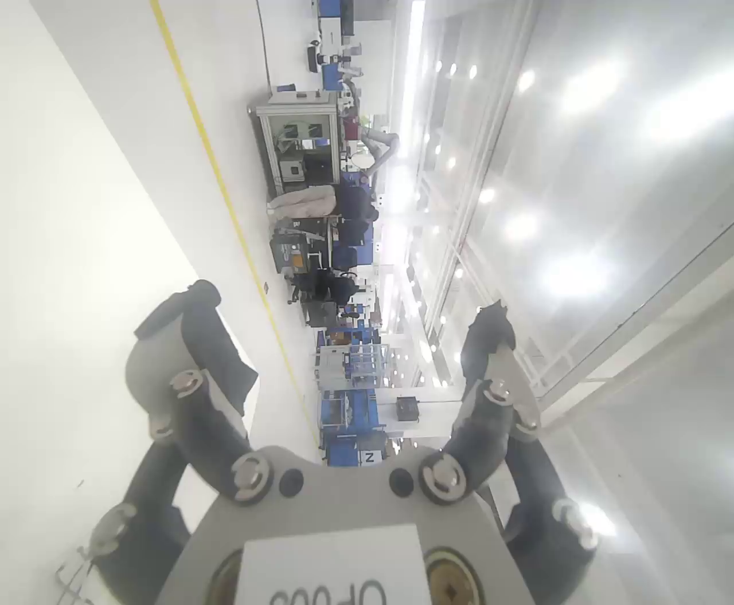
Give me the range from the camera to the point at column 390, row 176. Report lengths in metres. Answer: about 6.55 metres
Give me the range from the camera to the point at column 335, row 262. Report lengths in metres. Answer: about 3.81 metres
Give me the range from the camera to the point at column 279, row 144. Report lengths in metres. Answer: about 2.55 metres
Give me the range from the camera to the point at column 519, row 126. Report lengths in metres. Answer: about 4.25 metres
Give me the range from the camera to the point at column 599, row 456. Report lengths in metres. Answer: about 3.98 metres
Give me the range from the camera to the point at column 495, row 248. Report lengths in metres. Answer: about 5.06 metres
